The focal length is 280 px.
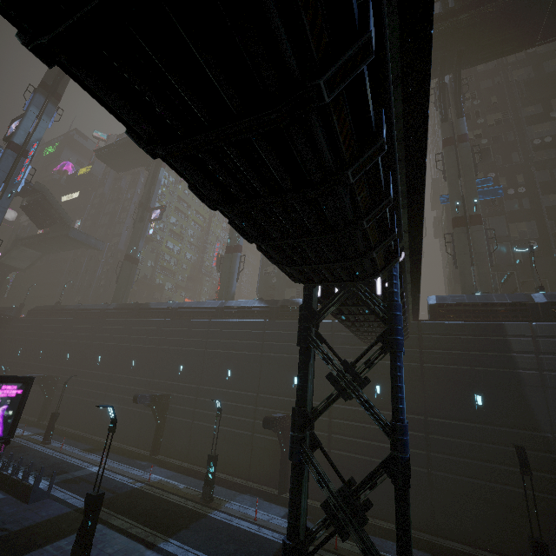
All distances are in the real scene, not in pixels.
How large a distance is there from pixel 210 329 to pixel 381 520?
1861cm

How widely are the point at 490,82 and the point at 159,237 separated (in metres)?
60.6

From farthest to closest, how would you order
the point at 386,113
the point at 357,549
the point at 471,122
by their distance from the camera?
the point at 471,122 > the point at 357,549 > the point at 386,113

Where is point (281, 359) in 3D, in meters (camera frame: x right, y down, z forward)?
(0.31, 6.54, 22.39)

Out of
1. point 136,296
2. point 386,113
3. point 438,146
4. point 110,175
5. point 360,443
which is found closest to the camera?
point 386,113

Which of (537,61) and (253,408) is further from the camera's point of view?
(537,61)

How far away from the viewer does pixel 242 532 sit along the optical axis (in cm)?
1379

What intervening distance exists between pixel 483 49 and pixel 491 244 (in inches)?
722

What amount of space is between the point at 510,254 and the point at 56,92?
5352 centimetres

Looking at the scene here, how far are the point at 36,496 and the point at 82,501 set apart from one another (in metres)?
2.28

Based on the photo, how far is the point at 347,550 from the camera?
13.2 m

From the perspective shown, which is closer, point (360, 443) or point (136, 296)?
point (360, 443)

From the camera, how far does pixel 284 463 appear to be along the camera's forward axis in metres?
19.3

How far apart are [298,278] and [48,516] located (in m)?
17.3

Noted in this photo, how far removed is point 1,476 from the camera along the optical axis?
52.4 ft

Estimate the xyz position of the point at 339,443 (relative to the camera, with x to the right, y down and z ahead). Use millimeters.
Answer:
(4117, 11125, 18688)

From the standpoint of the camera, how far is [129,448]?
25125mm

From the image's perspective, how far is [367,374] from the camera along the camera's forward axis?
19.6 m

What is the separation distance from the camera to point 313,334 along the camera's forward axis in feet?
28.2

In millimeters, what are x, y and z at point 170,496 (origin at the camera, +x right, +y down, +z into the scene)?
(-6495, 13226, 16828)

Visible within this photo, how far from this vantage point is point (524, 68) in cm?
3394

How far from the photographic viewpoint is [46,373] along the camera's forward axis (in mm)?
34750
